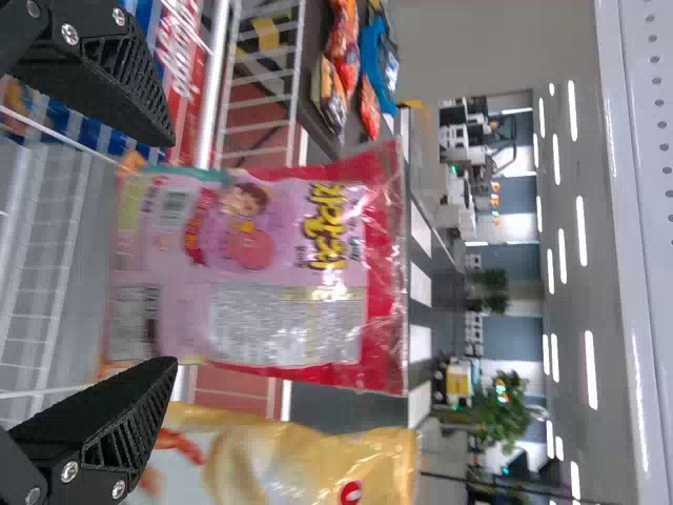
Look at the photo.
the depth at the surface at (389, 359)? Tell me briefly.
In this image, the depth of the surface at (389, 359) is roughly 11.0 inches.
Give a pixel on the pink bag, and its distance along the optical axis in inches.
(263, 263), 10.5 inches
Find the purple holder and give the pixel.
This photo doesn't show any purple holder.
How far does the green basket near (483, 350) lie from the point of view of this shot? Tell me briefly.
The camera can't see the green basket from here.
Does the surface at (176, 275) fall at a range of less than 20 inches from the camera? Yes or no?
Yes
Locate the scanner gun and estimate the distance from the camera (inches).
I can't find the scanner gun in this picture.
